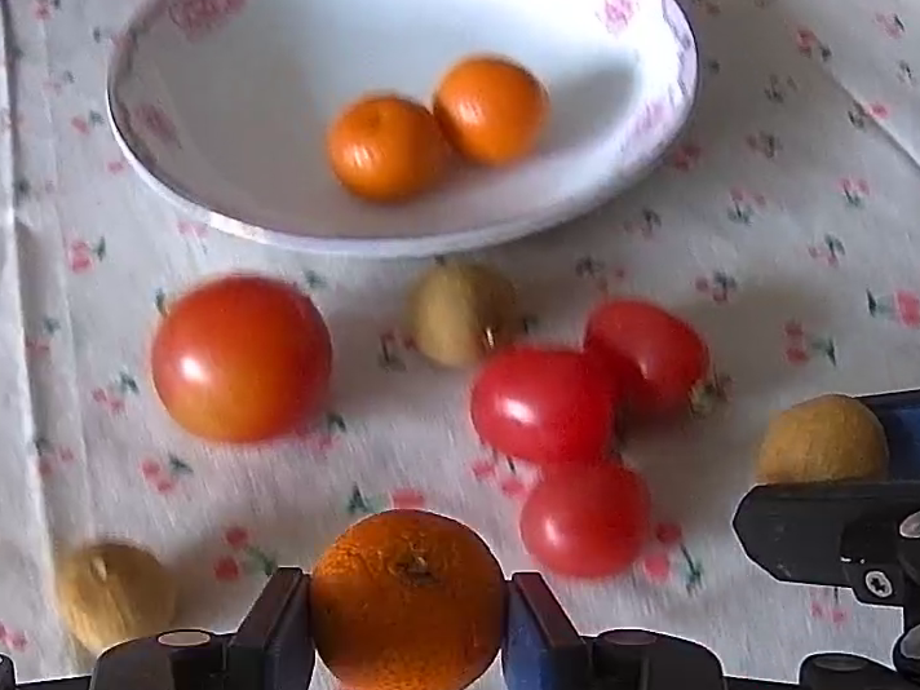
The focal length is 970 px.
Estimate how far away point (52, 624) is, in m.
0.212
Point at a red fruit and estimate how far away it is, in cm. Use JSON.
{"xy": [658, 354], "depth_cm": 22.8}
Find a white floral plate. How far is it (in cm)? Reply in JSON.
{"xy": [234, 74], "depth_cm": 31.6}
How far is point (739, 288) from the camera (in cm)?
26.8
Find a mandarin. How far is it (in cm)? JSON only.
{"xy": [406, 598], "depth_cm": 14.0}
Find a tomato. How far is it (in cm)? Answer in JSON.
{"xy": [240, 354], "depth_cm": 21.7}
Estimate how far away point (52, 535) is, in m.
0.226
